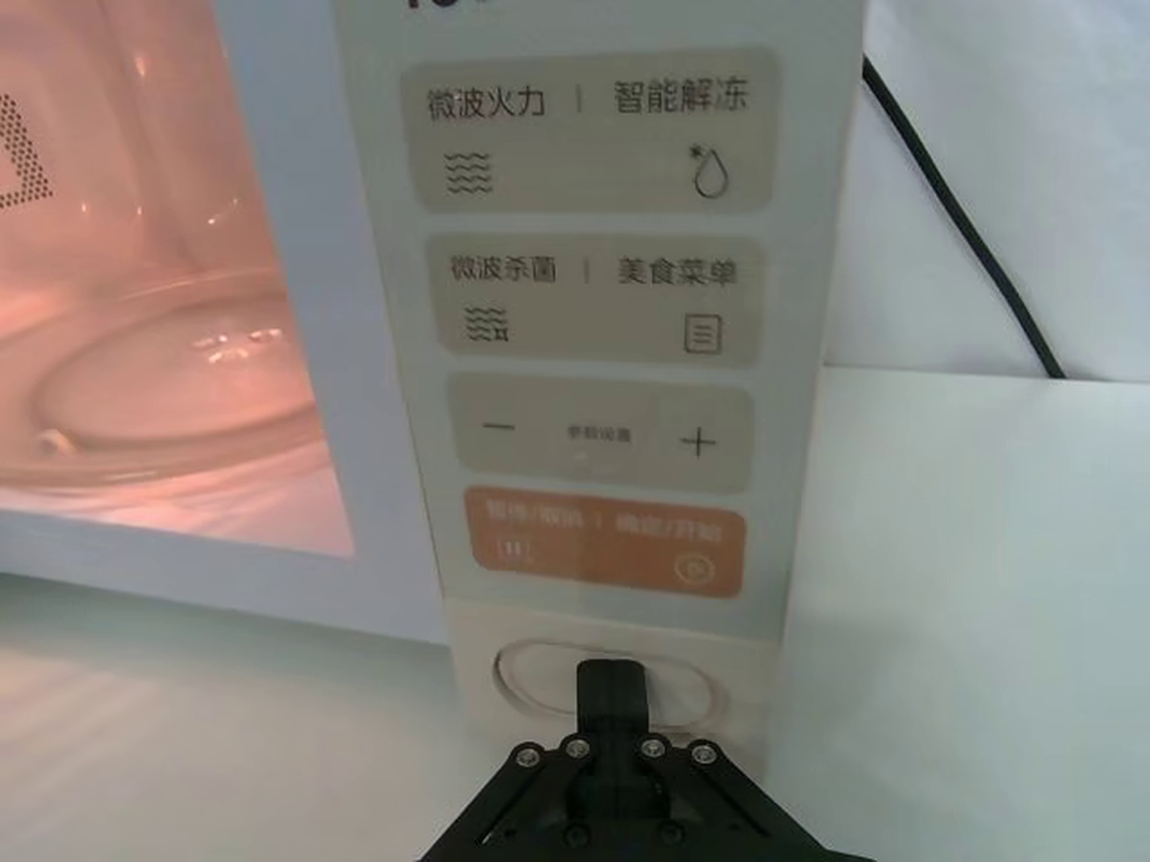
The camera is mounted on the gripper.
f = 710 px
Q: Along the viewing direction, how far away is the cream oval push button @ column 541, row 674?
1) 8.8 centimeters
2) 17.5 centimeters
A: 2)
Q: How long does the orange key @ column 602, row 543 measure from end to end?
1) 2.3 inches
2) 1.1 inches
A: 1)
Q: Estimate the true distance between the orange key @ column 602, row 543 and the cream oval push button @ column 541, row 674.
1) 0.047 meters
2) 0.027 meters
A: 1)
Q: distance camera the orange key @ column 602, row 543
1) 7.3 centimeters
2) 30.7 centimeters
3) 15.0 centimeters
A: 3)
